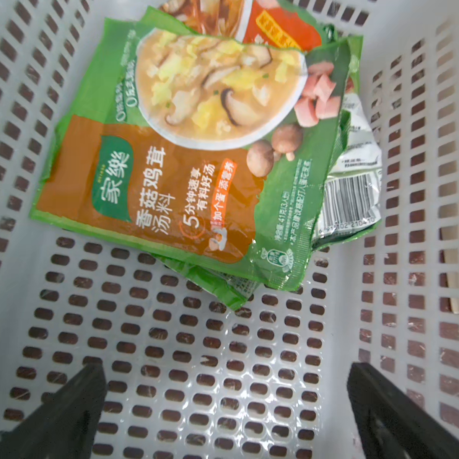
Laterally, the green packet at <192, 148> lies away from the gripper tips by 2 centimeters left.
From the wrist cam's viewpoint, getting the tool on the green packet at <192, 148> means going up.
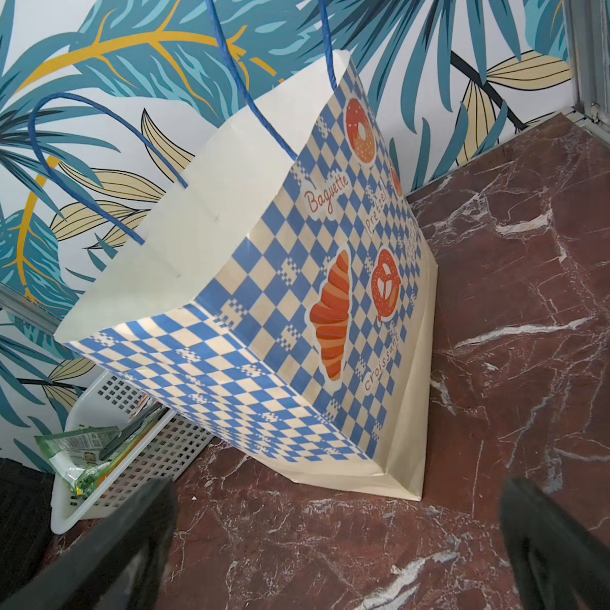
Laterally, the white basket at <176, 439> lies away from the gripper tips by 22 centimeters left.
